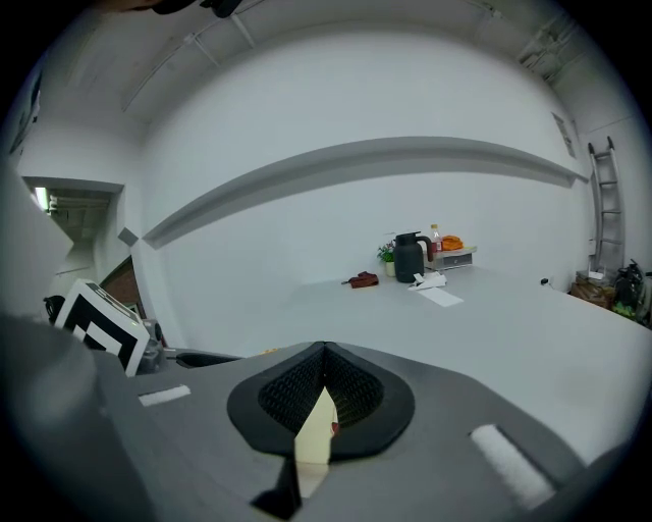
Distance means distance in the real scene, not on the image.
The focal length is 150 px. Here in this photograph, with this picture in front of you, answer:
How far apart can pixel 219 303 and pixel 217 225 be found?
59.2cm

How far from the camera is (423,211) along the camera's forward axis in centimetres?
75.6

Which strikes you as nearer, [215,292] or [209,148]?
[209,148]

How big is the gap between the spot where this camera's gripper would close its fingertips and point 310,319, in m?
0.38

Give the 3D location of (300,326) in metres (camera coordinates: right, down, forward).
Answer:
(-0.078, 0.190, 0.431)

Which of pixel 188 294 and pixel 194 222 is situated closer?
pixel 194 222

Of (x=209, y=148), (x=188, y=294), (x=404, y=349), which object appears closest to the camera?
(x=404, y=349)

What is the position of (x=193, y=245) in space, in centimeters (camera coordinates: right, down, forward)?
(-107.9, -13.8, 101.2)

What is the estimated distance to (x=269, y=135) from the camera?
68.9cm

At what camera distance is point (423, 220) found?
2.504ft

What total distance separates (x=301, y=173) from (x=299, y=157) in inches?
4.88

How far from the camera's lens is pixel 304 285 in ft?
2.90

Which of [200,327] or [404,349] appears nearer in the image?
[404,349]

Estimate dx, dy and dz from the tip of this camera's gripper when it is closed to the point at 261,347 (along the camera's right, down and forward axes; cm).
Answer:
(-16.0, 16.4, 24.1)

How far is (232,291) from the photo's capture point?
1.00 metres

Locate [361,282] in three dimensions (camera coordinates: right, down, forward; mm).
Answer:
(161, 96, 703)

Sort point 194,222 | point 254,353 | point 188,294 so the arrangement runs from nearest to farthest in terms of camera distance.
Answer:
1. point 254,353
2. point 194,222
3. point 188,294

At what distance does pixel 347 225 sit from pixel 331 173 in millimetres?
316

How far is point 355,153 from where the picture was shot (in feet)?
2.42

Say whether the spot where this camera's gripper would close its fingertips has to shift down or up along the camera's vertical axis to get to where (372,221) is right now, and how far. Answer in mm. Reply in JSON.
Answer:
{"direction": "up", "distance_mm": 274}

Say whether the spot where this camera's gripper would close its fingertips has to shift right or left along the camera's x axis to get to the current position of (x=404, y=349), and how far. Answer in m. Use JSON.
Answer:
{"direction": "right", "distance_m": 0.158}

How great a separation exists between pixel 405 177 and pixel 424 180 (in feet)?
0.37

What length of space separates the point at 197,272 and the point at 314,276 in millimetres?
998

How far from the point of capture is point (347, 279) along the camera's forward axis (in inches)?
32.86

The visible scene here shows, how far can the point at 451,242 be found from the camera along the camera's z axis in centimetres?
67.6

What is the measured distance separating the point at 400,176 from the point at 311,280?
0.79 m

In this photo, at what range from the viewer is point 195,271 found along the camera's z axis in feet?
3.43
